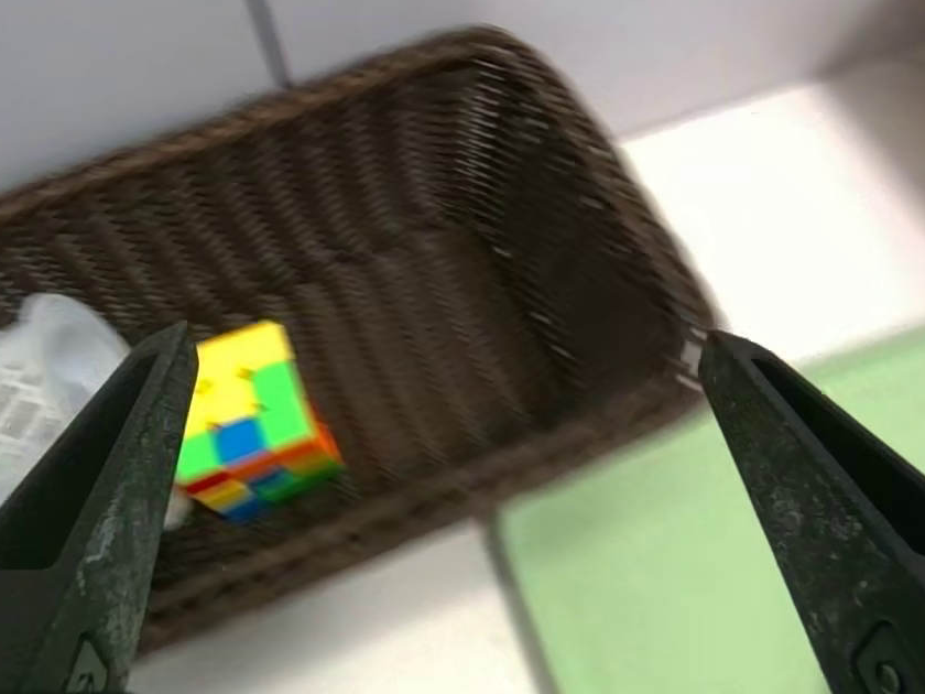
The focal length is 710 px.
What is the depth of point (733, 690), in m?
0.282
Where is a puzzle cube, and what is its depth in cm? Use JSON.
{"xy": [251, 422], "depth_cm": 27.9}
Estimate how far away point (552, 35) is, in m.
0.324
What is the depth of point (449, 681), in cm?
29.9
